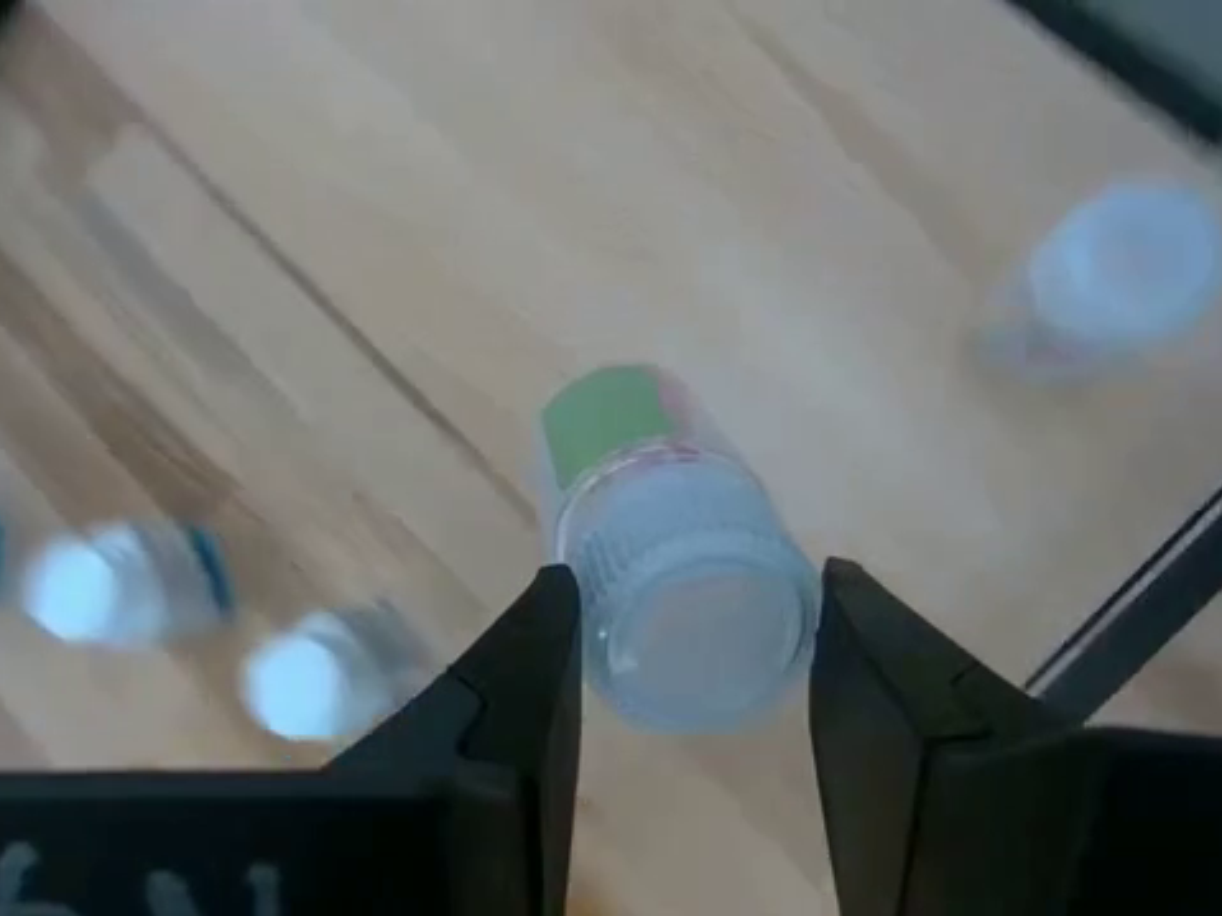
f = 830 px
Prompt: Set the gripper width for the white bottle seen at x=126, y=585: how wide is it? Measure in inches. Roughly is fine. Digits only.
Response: 2

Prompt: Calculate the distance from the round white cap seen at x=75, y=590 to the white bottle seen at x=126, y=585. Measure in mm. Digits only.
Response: 19

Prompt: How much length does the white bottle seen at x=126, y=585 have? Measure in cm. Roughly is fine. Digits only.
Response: 9

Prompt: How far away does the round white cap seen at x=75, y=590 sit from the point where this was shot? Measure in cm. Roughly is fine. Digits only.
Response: 33

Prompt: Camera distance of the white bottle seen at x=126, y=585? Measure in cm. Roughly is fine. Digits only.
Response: 34

